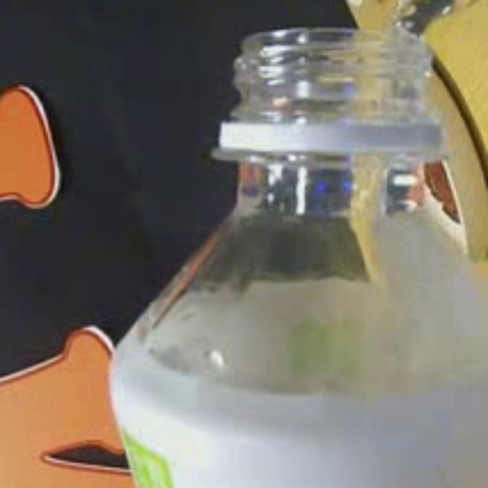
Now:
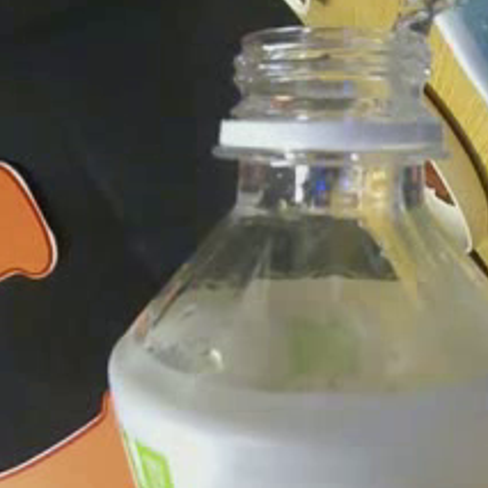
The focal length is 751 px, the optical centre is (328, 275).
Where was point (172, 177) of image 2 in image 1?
[180, 149]
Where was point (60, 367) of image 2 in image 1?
[32, 296]
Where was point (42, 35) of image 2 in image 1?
out of view
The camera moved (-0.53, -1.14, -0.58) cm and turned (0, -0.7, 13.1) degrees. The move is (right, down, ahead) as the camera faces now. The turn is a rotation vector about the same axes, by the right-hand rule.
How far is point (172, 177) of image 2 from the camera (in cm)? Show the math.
In image 1: (180, 149)
Lens distortion: too large to triangulate
Depth by eye ≈ 73.2 cm
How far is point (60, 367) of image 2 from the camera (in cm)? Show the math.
In image 1: (32, 296)
Lens distortion: too large to triangulate
Depth by eye ≈ 73.0 cm
